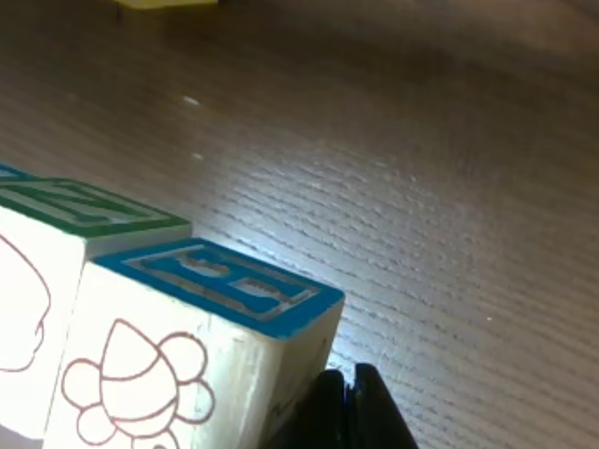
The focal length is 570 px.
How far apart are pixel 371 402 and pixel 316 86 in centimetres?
11.7

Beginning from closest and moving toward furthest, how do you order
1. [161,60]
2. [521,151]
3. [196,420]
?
[196,420] < [521,151] < [161,60]

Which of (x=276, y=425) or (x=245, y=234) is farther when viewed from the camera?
(x=245, y=234)

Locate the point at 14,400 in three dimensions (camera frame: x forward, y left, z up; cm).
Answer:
(8.6, 4.2, -2.6)

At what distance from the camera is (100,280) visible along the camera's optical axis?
3.22 inches

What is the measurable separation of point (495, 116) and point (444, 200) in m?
0.029

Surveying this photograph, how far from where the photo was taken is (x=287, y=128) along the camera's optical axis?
7.00 inches

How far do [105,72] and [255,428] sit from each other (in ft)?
0.489

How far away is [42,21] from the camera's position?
19.2cm

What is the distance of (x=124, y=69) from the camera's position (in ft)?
0.616

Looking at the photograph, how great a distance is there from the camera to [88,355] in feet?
0.268

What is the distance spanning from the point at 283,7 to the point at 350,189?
0.059 metres

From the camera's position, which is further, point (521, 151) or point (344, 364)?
point (344, 364)

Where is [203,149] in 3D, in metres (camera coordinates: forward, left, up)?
(0.185, 0.031, 0.024)

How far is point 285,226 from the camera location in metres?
0.183

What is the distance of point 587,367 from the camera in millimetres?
167

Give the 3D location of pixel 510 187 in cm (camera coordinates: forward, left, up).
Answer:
(16.5, -6.3, 1.1)

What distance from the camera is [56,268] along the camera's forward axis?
84 mm

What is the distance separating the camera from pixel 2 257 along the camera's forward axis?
0.284 ft

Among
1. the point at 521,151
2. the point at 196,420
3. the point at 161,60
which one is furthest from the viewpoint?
the point at 161,60

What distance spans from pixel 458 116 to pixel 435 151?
0.040ft

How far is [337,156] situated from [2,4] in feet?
0.412

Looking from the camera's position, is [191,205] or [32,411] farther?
[191,205]
